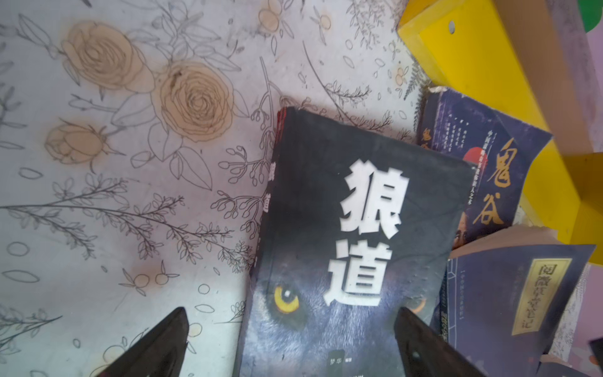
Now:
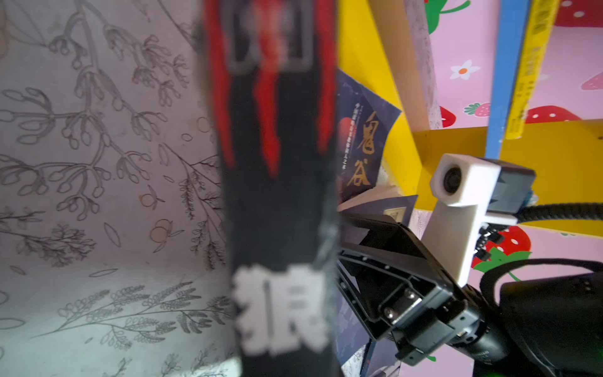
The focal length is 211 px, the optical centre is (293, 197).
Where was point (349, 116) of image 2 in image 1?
[479, 145]
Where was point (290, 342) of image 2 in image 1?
moved
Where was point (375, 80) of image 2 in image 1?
[509, 101]
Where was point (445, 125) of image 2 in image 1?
out of view
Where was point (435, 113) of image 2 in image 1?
[600, 130]
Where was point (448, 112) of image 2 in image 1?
out of view
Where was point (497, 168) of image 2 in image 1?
moved
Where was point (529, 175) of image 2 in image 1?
moved
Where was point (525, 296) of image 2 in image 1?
moved
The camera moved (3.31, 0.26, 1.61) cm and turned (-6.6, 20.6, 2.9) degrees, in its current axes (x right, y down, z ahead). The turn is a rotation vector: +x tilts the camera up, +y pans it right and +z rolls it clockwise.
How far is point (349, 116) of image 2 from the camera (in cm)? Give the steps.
In image 1: (479, 145)
Lens distortion: small
With the camera's turn undone = (479, 145) rotated by (6.6, -20.6, -2.9) degrees = (374, 125)
Disparity in x = 374 - 349 = 25 px
Pixels from centre = 374 - 293 = 81 px
Depth = (focal length * move right - pixels from centre * move ahead) / disparity = (211 * 3.31 - 81 * 1.61) / 25 = (698.41 - 130.41) / 25 = 568 / 25 = 22.7 cm
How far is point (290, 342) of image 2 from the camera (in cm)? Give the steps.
In image 1: it moved, so can't triangulate
Depth ~ 6.3 cm
